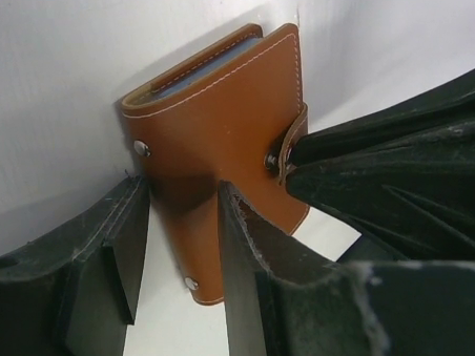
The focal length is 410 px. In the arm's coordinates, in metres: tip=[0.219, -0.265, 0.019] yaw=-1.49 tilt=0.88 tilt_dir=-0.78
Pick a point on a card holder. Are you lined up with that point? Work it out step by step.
Card holder: at (206, 122)
Where the gripper would land if lowered straight down: (176, 179)
Error right in the picture ≈ 0.010 m
Error up in the picture ≈ 0.020 m
Picture right, in the arm's axes = (cos(yaw), sin(yaw)) = (cos(-1.49), sin(-1.49)) = (0.081, -0.997)
Picture up, in the arm's axes = (-sin(yaw), cos(yaw)) = (0.997, 0.081)
Move = error right · picture right + error up · picture up = 0.010 · (0.081, -0.997) + 0.020 · (0.997, 0.081) = (0.021, -0.008) m
New position = tip + move = (0.219, -0.265) + (0.021, -0.008) = (0.240, -0.273) m
Distance to move = √(0.021² + (-0.008)²) = 0.022 m
Lined up (within 0.02 m)? 0.022 ≥ 0.02, so no
